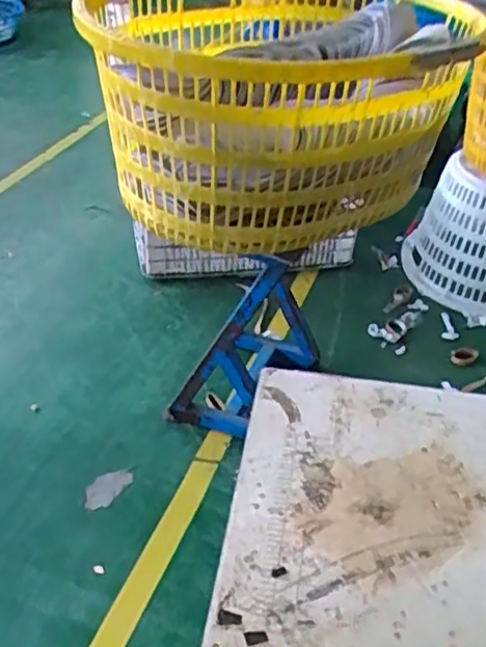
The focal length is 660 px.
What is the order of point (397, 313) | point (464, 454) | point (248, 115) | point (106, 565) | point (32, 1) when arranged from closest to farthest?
point (464, 454) → point (248, 115) → point (106, 565) → point (397, 313) → point (32, 1)

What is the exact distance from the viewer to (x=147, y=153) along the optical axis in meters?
0.830

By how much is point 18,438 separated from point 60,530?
227 millimetres

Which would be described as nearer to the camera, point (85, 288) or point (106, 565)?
point (106, 565)

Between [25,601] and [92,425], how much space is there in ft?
1.218

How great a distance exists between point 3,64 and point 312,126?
205.6cm

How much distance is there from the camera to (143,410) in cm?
134.1

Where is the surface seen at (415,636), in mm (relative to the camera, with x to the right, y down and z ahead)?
(75, 136, 286)

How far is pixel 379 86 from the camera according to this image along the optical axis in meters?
0.791

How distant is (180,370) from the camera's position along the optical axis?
1.409 m

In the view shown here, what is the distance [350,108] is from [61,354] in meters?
0.891

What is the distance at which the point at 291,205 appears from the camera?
0.869 m

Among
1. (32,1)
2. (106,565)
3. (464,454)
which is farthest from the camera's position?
(32,1)

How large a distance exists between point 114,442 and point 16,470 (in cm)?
18.6

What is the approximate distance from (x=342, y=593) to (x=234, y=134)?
59.6 cm

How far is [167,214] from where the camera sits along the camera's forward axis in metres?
0.896

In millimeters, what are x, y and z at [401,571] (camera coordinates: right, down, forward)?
(75, 117, 310)

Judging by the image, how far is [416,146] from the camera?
0.932 metres

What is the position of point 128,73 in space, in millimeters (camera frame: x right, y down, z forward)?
(-137, -298, 790)

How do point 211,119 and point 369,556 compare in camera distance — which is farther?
point 211,119

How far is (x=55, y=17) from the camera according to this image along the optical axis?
251.4 cm

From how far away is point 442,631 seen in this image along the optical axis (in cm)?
28.7

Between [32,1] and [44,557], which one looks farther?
[32,1]
